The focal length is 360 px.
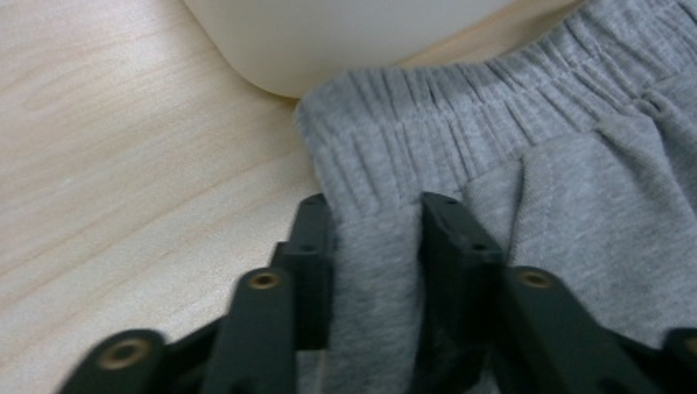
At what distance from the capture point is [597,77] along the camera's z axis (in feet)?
0.421

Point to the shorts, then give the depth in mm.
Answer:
(574, 189), 101 mm

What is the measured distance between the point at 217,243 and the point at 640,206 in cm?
12.6

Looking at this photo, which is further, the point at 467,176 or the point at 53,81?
the point at 53,81

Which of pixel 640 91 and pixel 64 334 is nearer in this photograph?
pixel 64 334

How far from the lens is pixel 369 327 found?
0.084 meters

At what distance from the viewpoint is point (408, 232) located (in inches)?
3.63

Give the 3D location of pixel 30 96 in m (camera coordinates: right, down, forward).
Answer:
(-0.113, -0.036, 0.126)

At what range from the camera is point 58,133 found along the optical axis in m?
0.121

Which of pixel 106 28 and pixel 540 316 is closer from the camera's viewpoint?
pixel 540 316

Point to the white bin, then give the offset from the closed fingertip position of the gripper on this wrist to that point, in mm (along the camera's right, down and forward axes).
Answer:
(329,41), offset (-15, -55, -5)

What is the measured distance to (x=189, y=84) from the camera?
0.433 ft

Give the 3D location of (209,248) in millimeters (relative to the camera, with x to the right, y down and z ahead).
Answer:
(-43, 16, 110)

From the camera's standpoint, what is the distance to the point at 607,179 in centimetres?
10.6

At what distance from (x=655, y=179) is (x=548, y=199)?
0.118 feet

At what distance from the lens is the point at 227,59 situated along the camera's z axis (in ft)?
0.420

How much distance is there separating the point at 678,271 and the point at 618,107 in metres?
0.059

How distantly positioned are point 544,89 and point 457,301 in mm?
92

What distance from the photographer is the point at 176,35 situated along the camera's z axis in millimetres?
140
